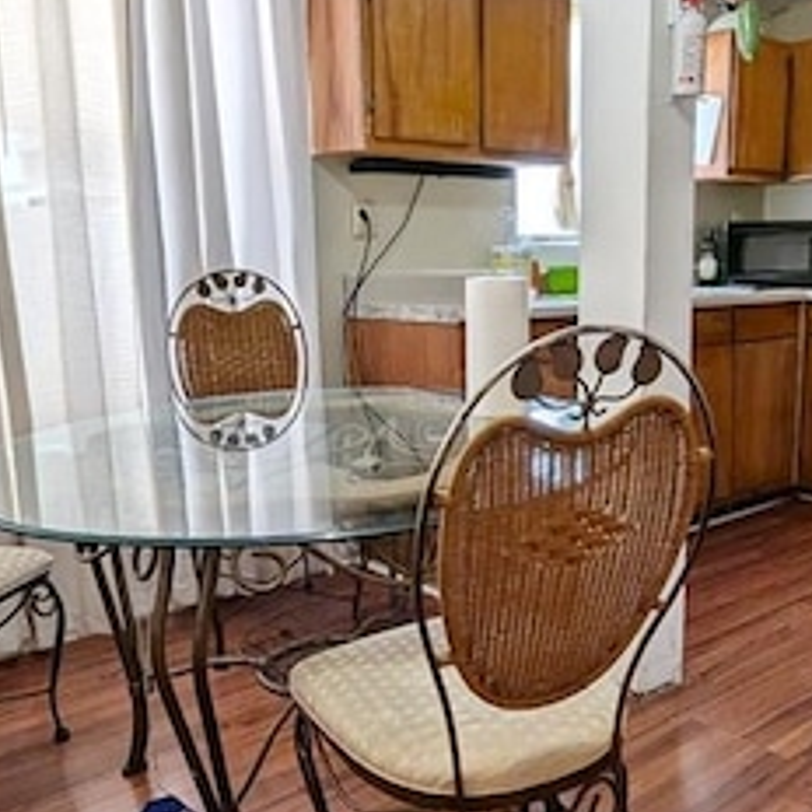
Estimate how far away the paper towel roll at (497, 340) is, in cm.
170.6
